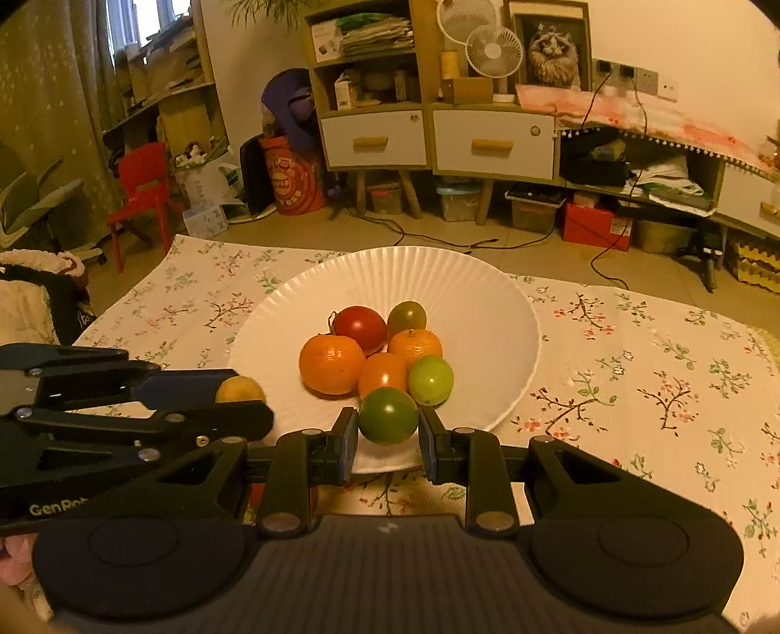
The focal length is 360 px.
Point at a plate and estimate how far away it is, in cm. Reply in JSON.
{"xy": [488, 293], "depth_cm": 26.5}
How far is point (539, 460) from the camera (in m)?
0.076
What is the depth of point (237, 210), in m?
1.483
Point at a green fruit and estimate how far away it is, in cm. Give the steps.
Location: (388, 415)
Opposite edges: (388, 386), (388, 445)
Span in the image = 445 - 386 = 59 px
True span ≈ 2.4 cm
Distance = focal length * true span / span in the image = 360 * 2.4 / 59 = 14.6 cm
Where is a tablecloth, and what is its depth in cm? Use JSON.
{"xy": [658, 366], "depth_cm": 22.1}
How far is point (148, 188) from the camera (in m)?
1.378
